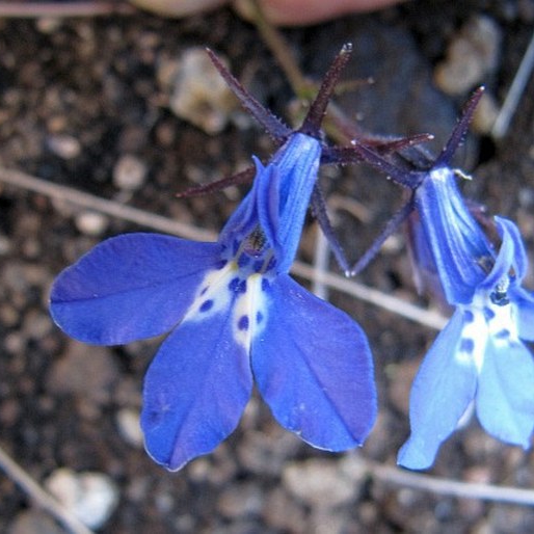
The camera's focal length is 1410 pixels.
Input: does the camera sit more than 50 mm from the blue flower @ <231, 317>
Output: Yes.
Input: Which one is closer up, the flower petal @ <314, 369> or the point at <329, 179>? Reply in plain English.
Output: Of the point at <329, 179> and the flower petal @ <314, 369>, the one nearer the lens is the flower petal @ <314, 369>.
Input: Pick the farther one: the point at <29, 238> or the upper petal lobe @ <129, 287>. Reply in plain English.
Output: Out of the point at <29, 238> and the upper petal lobe @ <129, 287>, the one further from the camera is the point at <29, 238>.
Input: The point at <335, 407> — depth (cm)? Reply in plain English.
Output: The depth of the point at <335, 407> is 7.8 cm.
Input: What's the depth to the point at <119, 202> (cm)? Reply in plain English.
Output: The estimated depth of the point at <119, 202> from the camera is 11.6 cm.
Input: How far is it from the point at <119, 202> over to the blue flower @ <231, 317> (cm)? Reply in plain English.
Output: The point at <119, 202> and the blue flower @ <231, 317> are 3.5 cm apart.
